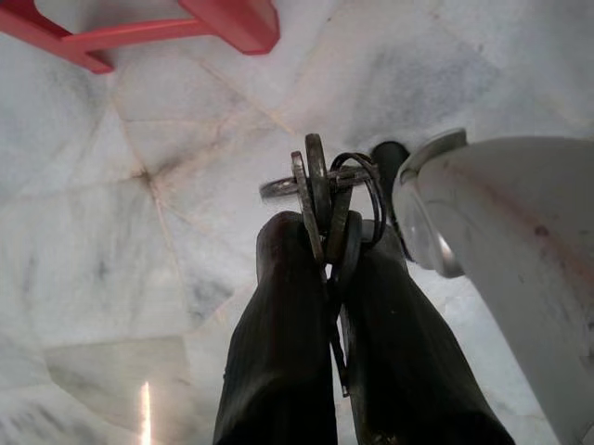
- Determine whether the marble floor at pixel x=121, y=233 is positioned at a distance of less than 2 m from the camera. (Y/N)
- Y
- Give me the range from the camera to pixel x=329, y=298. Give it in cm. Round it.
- 7 cm
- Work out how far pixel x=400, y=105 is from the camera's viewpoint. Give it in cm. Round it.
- 57 cm
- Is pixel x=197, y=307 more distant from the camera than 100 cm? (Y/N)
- N
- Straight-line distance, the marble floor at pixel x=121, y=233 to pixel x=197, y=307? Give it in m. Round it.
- 0.20 m
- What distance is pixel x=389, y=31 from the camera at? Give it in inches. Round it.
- 22 in
